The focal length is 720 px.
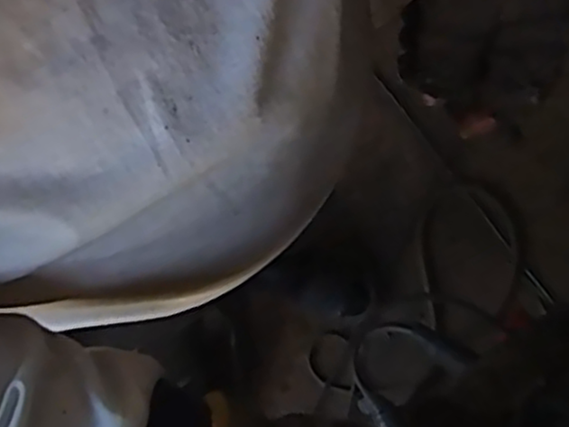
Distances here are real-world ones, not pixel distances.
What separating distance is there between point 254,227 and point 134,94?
0.096 m

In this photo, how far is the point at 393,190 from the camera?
4.359ft

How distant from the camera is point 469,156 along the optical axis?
1.371 metres

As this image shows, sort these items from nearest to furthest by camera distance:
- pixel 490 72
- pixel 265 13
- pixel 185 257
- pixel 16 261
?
pixel 265 13
pixel 16 261
pixel 185 257
pixel 490 72

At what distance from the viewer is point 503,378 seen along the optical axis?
0.397 metres

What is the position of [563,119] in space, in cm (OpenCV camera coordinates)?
(57.0, -19.3, 143.3)

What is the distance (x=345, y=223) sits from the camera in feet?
4.313

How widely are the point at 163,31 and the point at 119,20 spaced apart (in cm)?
1.5

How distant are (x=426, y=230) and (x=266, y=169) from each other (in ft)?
3.370

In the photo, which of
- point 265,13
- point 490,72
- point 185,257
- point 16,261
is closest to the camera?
point 265,13

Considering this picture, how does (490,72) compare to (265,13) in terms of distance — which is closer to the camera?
(265,13)

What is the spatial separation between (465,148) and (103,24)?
3.984ft

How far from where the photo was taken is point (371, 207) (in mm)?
1322

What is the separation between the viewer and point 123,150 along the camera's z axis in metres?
0.249

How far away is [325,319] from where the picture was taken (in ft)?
4.029

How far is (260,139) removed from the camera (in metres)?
0.267

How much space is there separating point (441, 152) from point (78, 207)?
1.179 meters

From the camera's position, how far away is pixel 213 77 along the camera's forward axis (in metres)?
0.247

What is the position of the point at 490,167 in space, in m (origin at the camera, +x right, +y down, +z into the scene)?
(0.400, -0.091, 1.368)

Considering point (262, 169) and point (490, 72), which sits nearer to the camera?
point (262, 169)

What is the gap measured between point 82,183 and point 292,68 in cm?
8.5

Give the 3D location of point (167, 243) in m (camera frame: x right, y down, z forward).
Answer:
(-0.046, 0.011, 0.293)
